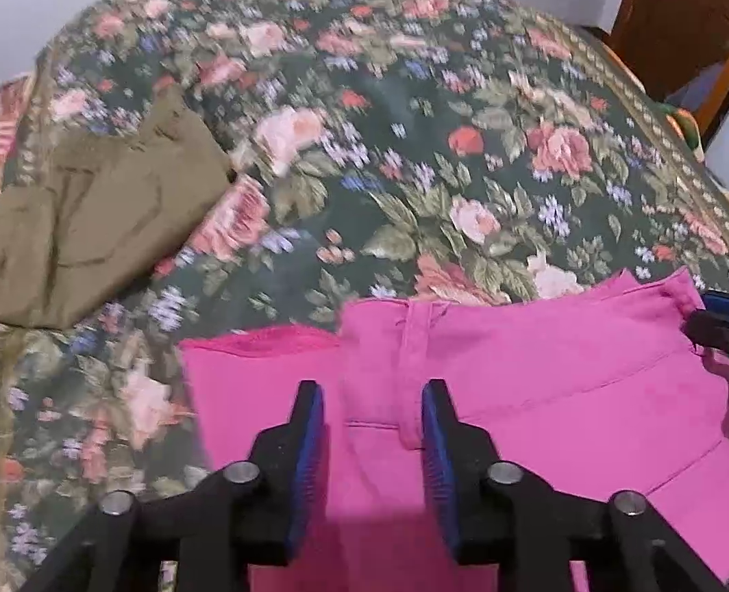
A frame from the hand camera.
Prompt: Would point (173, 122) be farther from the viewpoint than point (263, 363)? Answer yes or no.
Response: yes

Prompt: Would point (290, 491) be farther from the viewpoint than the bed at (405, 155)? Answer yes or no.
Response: no

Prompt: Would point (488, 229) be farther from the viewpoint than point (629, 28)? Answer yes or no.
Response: no

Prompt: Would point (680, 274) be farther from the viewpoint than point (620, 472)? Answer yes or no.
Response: yes

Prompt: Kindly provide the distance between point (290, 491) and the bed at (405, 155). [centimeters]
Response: roughly 25.1 cm

